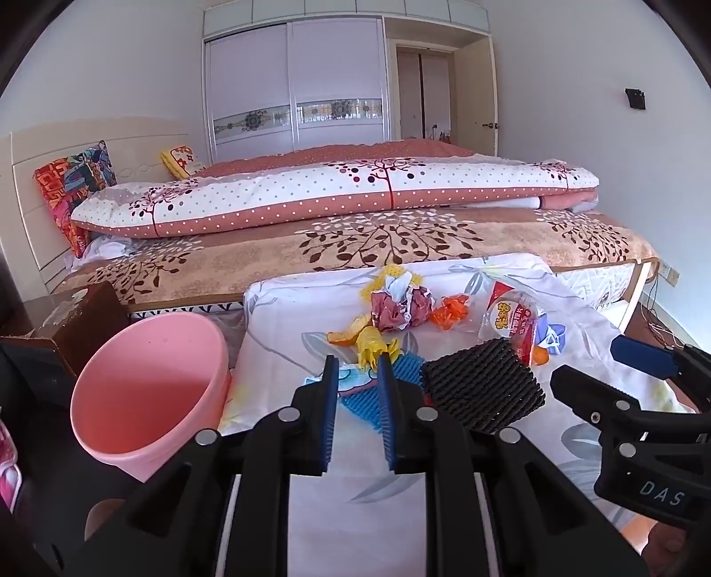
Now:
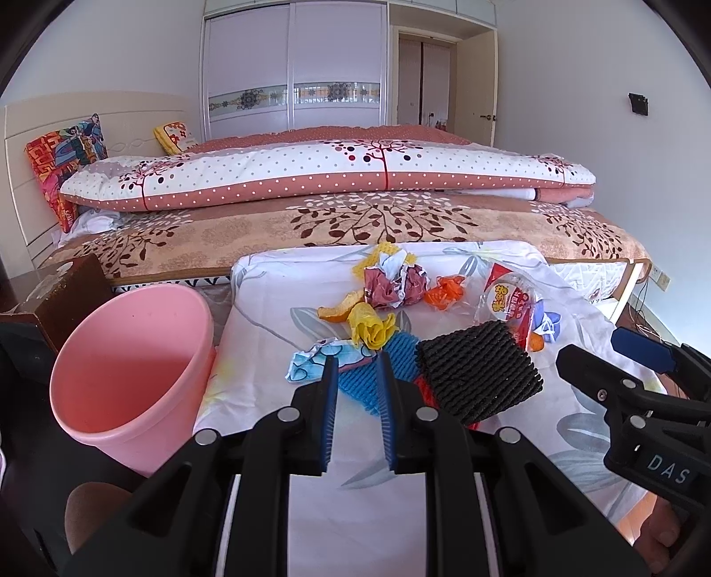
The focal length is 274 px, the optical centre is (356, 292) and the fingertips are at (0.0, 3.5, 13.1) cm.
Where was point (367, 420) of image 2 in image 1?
[375, 437]
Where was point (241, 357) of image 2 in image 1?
[255, 382]
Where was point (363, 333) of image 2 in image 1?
[369, 358]
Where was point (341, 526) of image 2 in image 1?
[347, 535]
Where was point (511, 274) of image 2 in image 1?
[512, 292]
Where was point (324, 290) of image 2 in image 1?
[333, 314]
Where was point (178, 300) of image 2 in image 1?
[193, 328]
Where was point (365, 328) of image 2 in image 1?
[370, 353]
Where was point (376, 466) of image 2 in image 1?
[384, 481]
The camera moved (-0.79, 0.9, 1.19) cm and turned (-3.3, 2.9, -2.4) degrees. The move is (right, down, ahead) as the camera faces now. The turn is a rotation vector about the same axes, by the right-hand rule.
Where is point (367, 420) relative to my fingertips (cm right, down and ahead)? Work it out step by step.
In image 1: (375, 437)
Lens distortion: too large to triangulate
Depth by eye ≈ 19.5 cm
Right of the camera ≈ 0.9 cm
Down from the camera ≈ 9.8 cm
From the fingertips = (right, down, depth) - fingertips = (0.9, 9.8, 19.5) - (0.0, 3.5, 13.1) = (0.9, 6.3, 6.4) cm
Between the fingers? no
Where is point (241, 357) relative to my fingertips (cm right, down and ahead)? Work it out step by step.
In image 1: (255, 382)
Lens distortion: small
With the camera's turn undone = (255, 382) rotated by (3.3, -2.9, 2.4) degrees = (237, 362)
Parallax in y = 362 - 357 = 5 px, too small to triangulate
Depth by eye ≈ 23.8 cm
Right of the camera ≈ -10.9 cm
Down from the camera ≈ 6.2 cm
From the fingertips = (right, down, depth) - fingertips = (-10.9, 6.2, 23.8) - (0.0, 3.5, 13.1) = (-10.9, 2.7, 10.7) cm
Between the fingers? no
